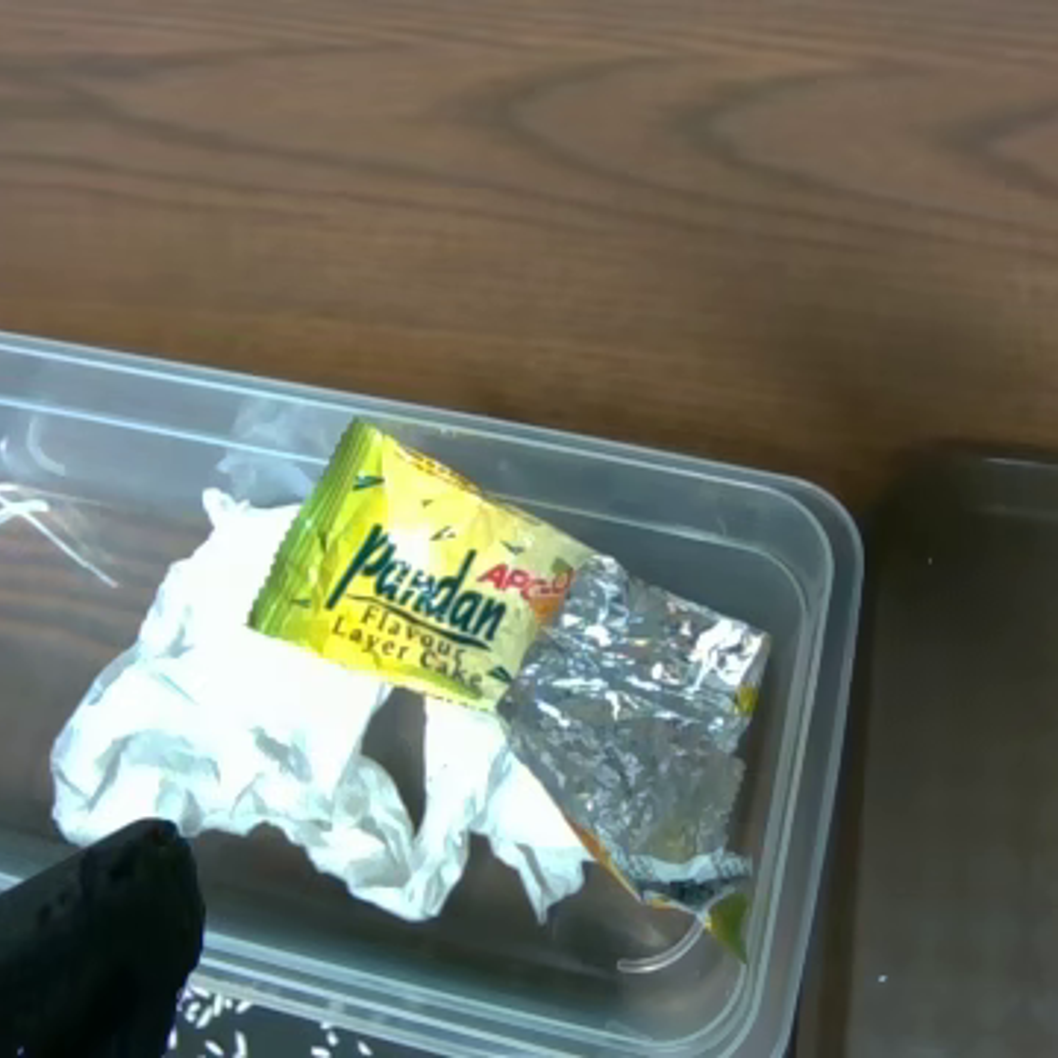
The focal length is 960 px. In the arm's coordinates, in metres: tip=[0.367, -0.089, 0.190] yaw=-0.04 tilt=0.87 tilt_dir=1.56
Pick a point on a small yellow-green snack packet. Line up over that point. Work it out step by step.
Small yellow-green snack packet: at (415, 586)
Going straight down, the gripper lands at: (655, 922)
Gap right in the picture ~ -0.060 m
Gap up in the picture ~ 0.077 m
Picture right, in the arm's axes = (cos(yaw), sin(yaw)) = (cos(-0.04), sin(-0.04)) = (0.999, -0.040)
Picture up, in the arm's axes = (-sin(yaw), cos(yaw)) = (0.040, 0.999)
Move = gap right * picture right + gap up * picture up = -0.060 * (0.999, -0.040) + 0.077 * (0.040, 0.999) = (-0.057, 0.079) m
New position = tip + move = (0.367, -0.089) + (-0.057, 0.079) = (0.310, -0.010) m
Length of the move = sqrt((-0.057)**2 + 0.079**2) = 0.097 m
Lined up to begin with (within 0.02 m)? 0.097 >= 0.02, so no
